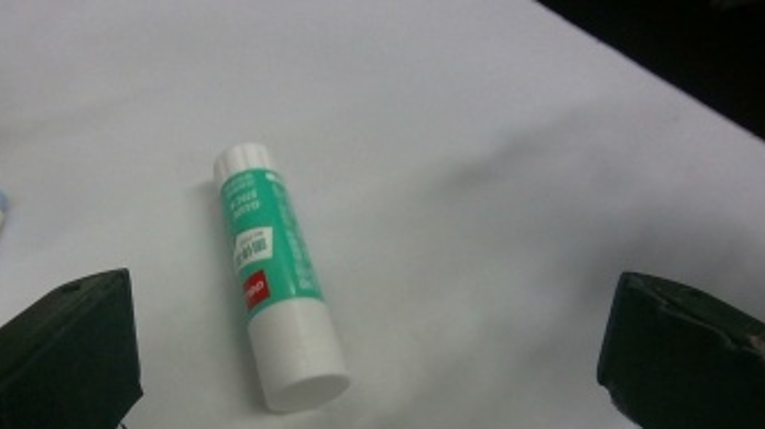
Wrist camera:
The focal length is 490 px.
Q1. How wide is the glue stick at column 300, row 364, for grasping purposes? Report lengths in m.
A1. Looks like 0.023 meters.

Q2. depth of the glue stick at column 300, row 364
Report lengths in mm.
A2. It's roughly 136 millimeters from the lens.

